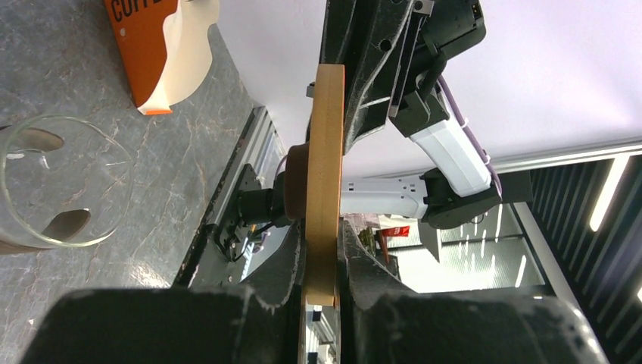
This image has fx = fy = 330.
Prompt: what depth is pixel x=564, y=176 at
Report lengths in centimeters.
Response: I'd estimate 355.2 centimeters.

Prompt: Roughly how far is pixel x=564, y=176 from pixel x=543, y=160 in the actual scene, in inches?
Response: My estimate is 132.3 inches.

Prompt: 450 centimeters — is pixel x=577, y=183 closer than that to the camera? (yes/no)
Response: Yes.

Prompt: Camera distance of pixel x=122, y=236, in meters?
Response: Close to 0.355 meters.

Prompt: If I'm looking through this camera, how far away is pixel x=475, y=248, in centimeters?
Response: Roughly 442.0 centimeters.

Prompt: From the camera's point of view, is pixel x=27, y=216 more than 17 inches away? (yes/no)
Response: No.

